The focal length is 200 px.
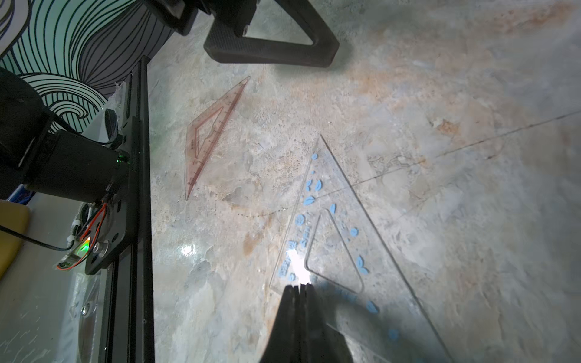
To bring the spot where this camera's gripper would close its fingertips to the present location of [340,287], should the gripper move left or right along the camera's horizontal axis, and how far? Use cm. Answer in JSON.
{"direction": "right", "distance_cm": 2.0}

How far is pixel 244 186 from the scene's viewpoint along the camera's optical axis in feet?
0.493

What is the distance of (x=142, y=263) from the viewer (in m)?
0.179

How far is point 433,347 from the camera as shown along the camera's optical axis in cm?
7.2

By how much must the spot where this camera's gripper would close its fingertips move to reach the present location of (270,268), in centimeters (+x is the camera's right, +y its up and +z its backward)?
(-1.5, 0.3, -2.1)

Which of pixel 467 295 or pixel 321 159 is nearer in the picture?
pixel 467 295

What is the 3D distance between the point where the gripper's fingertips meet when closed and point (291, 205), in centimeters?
4.6

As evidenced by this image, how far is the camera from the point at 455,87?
98 mm

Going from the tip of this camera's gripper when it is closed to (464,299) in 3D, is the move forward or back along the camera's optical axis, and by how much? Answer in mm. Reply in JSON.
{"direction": "back", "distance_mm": 23}

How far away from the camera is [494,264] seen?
7.1cm

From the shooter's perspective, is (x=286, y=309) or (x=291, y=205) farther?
(x=291, y=205)

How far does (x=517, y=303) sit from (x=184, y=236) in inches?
7.52

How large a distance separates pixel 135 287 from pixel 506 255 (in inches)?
9.58

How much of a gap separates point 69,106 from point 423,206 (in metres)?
0.681

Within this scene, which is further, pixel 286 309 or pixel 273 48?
pixel 273 48

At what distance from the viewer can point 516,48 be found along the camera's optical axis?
0.298 ft

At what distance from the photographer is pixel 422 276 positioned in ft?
0.261

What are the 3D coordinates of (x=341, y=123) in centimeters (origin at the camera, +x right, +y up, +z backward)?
(2.8, 3.2, -12.5)

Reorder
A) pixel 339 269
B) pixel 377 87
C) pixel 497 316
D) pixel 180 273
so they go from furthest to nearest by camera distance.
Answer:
pixel 180 273
pixel 377 87
pixel 339 269
pixel 497 316

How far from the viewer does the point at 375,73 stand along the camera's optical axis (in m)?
0.126

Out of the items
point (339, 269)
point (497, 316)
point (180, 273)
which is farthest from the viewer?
point (180, 273)

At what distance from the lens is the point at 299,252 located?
0.109 metres

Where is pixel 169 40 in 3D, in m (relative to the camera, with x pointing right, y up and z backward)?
(-0.245, 0.249, -0.393)

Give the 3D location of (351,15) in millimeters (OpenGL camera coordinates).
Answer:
(42, 117, -156)

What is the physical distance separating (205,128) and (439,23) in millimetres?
198

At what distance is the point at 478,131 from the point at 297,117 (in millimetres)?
99

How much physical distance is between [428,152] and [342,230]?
0.052 m
